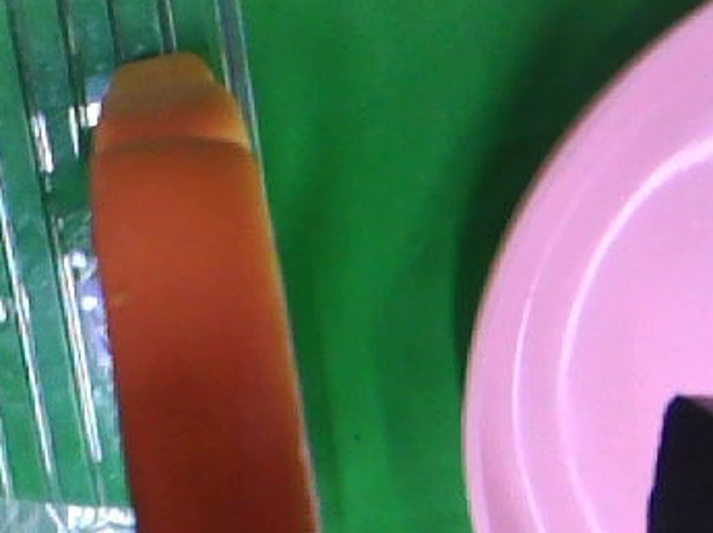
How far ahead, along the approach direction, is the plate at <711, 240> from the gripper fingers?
About 10.5 centimeters, forward only.
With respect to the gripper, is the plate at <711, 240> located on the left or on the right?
Going by the photo, right.
